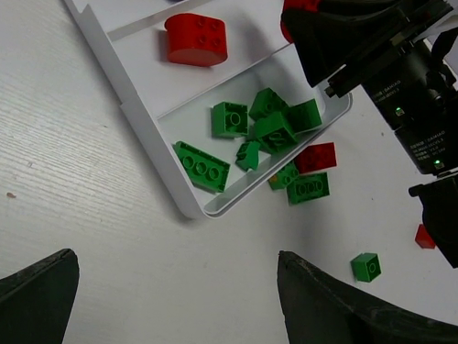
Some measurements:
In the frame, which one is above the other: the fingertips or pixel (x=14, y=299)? The fingertips.
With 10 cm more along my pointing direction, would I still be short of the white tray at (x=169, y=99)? Yes.
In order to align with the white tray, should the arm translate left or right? left
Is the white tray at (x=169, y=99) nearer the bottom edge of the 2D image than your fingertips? No.
